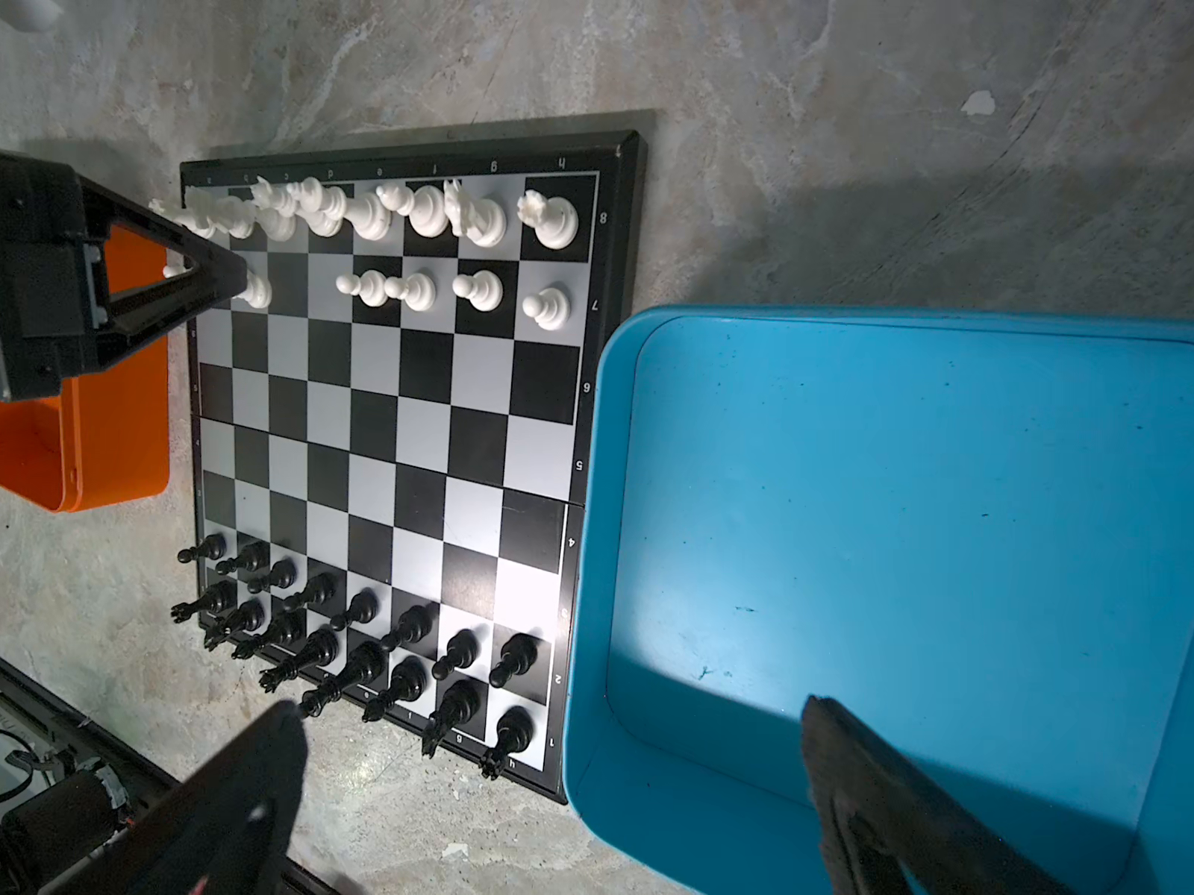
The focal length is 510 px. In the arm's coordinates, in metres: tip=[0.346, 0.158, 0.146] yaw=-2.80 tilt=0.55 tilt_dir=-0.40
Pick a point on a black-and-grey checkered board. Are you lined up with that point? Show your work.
Black-and-grey checkered board: at (392, 433)
Going straight down, the gripper lands at: (676, 532)
Gap right in the image ≈ -0.142 m
Gap up in the image ≈ 0.037 m
Image right, in the arm's axes = (cos(yaw), sin(yaw)) = (cos(-2.80), sin(-2.80)) = (-0.942, -0.335)
Image up, in the arm's axes = (-sin(yaw), cos(yaw)) = (0.335, -0.942)
Move = gap right × image right + gap up × image up = -0.142 × (-0.942, -0.335) + 0.037 × (0.335, -0.942) = (0.146, 0.013) m
New position = tip + move = (0.346, 0.158) + (0.146, 0.013) = (0.492, 0.171) m
Distance to move = √(0.146² + 0.013²) = 0.147 m
Lined up (within 0.02 m)? 0.147 ≥ 0.02, so no
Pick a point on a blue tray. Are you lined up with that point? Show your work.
Blue tray: at (920, 517)
Going straight down, the gripper lands at: (676, 532)
Gap right in the image ≈ 0.086 m
Gap up in the image ≈ 0.015 m
Image right, in the arm's axes = (cos(yaw), sin(yaw)) = (cos(-2.80), sin(-2.80)) = (-0.942, -0.335)
Image up, in the arm's axes = (-sin(yaw), cos(yaw)) = (0.335, -0.942)
Move = gap right × image right + gap up × image up = 0.086 × (-0.942, -0.335) + 0.015 × (0.335, -0.942) = (-0.076, -0.043) m
New position = tip + move = (0.346, 0.158) + (-0.076, -0.043) = (0.270, 0.115) m
Distance to move = √((-0.076)² + (-0.043)²) = 0.087 m
Lined up (within 0.02 m)? 0.087 ≥ 0.02, so no
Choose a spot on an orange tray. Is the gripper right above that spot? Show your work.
Orange tray: at (74, 449)
Going straight down, the gripper lands at: (676, 532)
Gap right in the image ≈ -0.365 m
Gap up in the image ≈ 0.022 m
Image right, in the arm's axes = (cos(yaw), sin(yaw)) = (cos(-2.80), sin(-2.80)) = (-0.942, -0.335)
Image up, in the arm's axes = (-sin(yaw), cos(yaw)) = (0.335, -0.942)
Move = gap right × image right + gap up × image up = -0.365 × (-0.942, -0.335) + 0.022 × (0.335, -0.942) = (0.351, 0.102) m
New position = tip + move = (0.346, 0.158) + (0.351, 0.102) = (0.697, 0.260) m
Distance to move = √(0.351² + 0.102²) = 0.366 m
Lined up (within 0.02 m)? 0.366 ≥ 0.02, so no
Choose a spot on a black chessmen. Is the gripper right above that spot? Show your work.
Black chessmen: at (517, 729)
Going straight down, the gripper lands at: (676, 532)
Gap right in the image ≈ -0.070 m
Gap up in the image ≈ -0.094 m
Image right, in the arm's axes = (cos(yaw), sin(yaw)) = (cos(-2.80), sin(-2.80)) = (-0.942, -0.335)
Image up, in the arm's axes = (-sin(yaw), cos(yaw)) = (0.335, -0.942)
Move = gap right × image right + gap up × image up = -0.070 × (-0.942, -0.335) + (-0.094) × (0.335, -0.942) = (0.034, 0.112) m
New position = tip + move = (0.346, 0.158) + (0.034, 0.112) = (0.380, 0.270) m
Distance to move = √(0.034² + 0.112²) = 0.117 m
Lined up (within 0.02 m)? 0.117 ≥ 0.02, so no
